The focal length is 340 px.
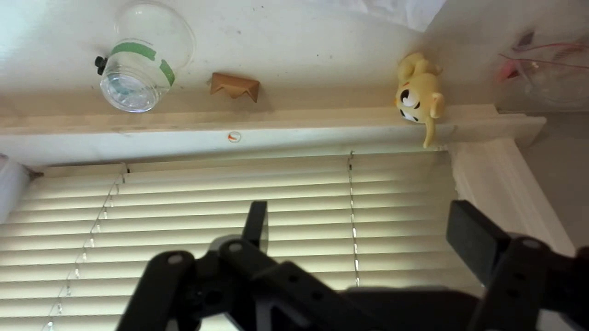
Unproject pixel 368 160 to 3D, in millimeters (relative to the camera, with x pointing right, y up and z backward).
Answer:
(105, 10, -487)

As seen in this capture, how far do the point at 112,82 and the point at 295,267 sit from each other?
32.4 centimetres

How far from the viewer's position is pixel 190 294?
0.103 metres

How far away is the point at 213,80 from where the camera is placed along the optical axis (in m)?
0.452

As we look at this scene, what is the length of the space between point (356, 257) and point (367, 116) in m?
0.191

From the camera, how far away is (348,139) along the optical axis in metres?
0.458

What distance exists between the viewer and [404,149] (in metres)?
0.476

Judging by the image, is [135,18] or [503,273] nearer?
[503,273]

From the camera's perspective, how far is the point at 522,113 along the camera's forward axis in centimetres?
50.1

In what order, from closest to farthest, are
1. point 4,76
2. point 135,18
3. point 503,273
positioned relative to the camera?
point 503,273 → point 135,18 → point 4,76

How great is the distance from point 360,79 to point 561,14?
0.769ft

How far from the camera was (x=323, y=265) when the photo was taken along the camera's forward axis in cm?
40.3

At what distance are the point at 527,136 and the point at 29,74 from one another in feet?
2.200

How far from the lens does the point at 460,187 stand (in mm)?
420

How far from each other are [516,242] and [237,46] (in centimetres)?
37.8

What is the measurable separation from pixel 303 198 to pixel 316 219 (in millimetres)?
38

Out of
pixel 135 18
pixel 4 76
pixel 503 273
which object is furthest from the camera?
pixel 4 76

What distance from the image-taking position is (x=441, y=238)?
414mm

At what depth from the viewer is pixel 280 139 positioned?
461 mm

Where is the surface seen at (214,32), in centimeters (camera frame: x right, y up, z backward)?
(-9.8, 16.2, -40.3)

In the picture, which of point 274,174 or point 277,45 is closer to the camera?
point 277,45

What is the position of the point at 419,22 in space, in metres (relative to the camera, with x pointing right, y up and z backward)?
(0.142, 0.167, -0.387)
